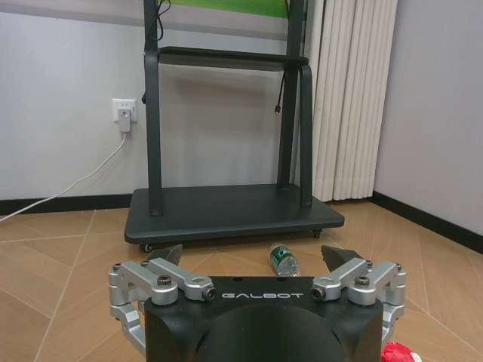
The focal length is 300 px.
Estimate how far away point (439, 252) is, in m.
0.955
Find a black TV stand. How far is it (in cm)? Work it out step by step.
Pixel: (173, 214)
Edges: (201, 49), (235, 235)
Size in pixels = sqrt((235 - 201)^2 + (235 - 49)^2) = 189 px
True size: about 55.2 cm
Distance = focal length * true size / size in pixels = 300 * 55.2 / 189 = 87.6 cm
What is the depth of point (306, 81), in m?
1.009
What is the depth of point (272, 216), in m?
0.960
